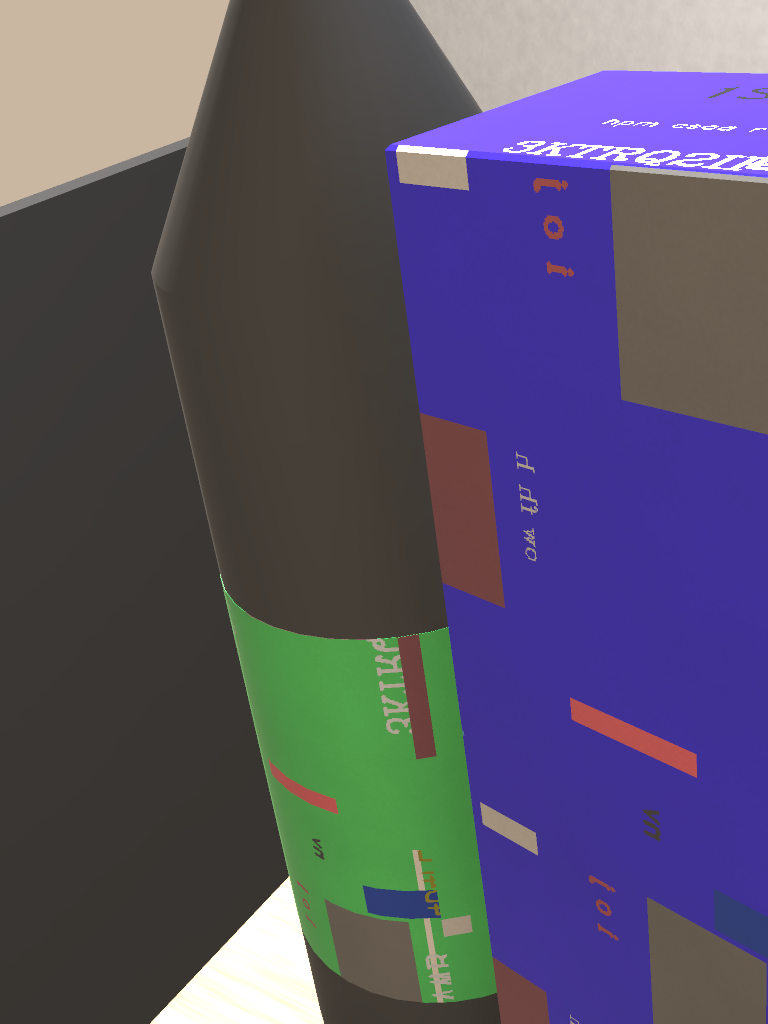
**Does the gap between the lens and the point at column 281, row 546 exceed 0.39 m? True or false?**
False

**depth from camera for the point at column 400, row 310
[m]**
Looks like 0.242 m.

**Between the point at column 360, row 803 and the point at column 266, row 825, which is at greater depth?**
the point at column 266, row 825

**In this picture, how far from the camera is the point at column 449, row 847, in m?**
Its depth is about 0.304 m.

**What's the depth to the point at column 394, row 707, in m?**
0.284 m from the camera.

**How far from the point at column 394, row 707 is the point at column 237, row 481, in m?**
The distance is about 0.063 m.

